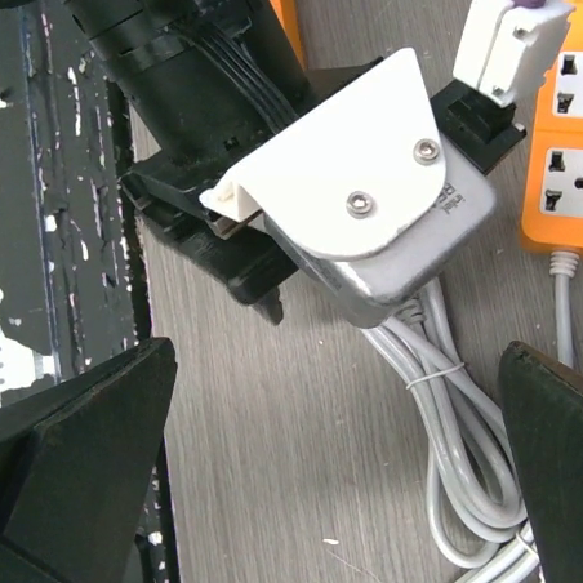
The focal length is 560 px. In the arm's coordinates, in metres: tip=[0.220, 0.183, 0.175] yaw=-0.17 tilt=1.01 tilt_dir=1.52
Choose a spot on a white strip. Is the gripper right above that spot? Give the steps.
White strip: at (5, 363)
Spot straight below the gripper: (392, 354)
Offset right in the picture ≈ -0.259 m
Offset up in the picture ≈ -0.005 m
Picture right, in the arm's axes = (cos(yaw), sin(yaw)) = (cos(-0.17), sin(-0.17)) = (0.986, -0.169)
Picture up, in the arm's axes = (-sin(yaw), cos(yaw)) = (0.169, 0.986)
Move = offset right * picture right + offset up * picture up = -0.259 * (0.986, -0.169) + (-0.005) * (0.169, 0.986) = (-0.256, 0.039) m
Target = tip + move = (0.220, 0.183) + (-0.256, 0.039) = (-0.036, 0.222) m
Length of the move = sqrt((-0.256)^2 + 0.039^2) = 0.259 m
Lined up (within 0.02 m)? 0.259 >= 0.02, so no
